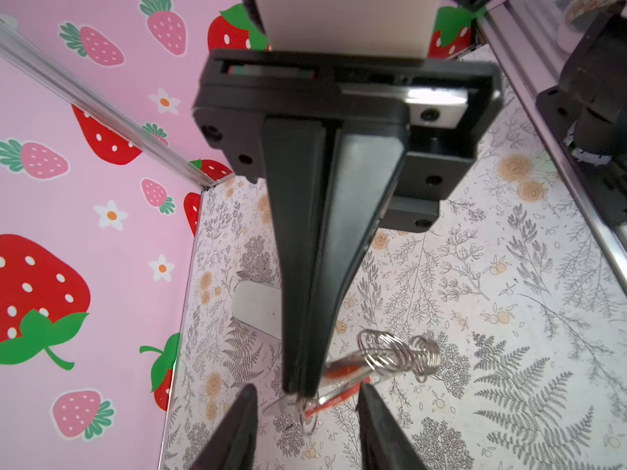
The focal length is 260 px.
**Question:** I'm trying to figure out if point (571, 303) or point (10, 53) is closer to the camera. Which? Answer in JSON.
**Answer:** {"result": "point (571, 303)"}

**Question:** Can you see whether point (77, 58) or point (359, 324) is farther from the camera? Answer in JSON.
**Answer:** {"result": "point (77, 58)"}

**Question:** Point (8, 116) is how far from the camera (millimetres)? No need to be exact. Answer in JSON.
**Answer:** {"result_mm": 457}

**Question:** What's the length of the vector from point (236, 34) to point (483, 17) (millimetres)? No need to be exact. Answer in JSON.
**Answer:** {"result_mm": 445}

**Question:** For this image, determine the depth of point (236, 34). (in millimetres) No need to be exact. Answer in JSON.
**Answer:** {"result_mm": 493}

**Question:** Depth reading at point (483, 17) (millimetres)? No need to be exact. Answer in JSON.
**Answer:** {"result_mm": 494}

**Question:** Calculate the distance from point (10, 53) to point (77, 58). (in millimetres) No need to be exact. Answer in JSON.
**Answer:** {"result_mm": 95}

